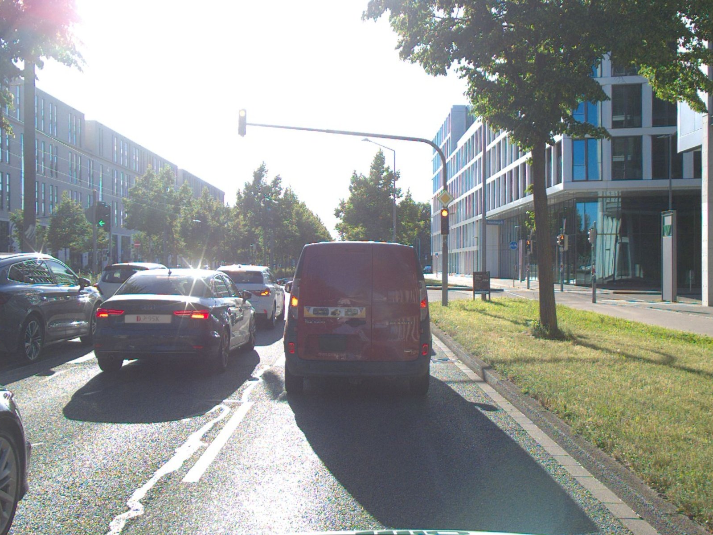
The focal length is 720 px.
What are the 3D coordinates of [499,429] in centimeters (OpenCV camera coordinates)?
(139, 150, 697)

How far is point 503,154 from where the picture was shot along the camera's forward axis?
7101 centimetres

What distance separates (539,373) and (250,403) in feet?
12.3

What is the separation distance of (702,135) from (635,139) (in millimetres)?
19906

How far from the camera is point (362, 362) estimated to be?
811 cm

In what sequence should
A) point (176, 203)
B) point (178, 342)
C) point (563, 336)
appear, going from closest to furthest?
point (178, 342)
point (563, 336)
point (176, 203)

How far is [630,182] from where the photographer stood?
48.9 metres

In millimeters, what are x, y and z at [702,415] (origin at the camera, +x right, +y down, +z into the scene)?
(3267, 1333, 6711)

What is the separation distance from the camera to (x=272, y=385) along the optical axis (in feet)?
30.0

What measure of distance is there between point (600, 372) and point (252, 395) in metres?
4.48

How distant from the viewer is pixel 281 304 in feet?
61.3

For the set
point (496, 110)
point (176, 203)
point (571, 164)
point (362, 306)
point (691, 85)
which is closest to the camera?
point (362, 306)

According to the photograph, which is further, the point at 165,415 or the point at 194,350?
the point at 194,350

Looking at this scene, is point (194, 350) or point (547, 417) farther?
point (194, 350)

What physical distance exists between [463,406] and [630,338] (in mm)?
8329

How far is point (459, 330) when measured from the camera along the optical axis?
15464 mm

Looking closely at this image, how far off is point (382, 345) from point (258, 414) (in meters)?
1.62

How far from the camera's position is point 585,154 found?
49845mm

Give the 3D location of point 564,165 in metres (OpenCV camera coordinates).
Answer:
(14.55, -6.83, 49.90)

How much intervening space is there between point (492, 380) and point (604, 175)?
43.2 meters

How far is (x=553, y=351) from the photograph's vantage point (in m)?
11.7

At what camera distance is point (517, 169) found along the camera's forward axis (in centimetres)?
6569
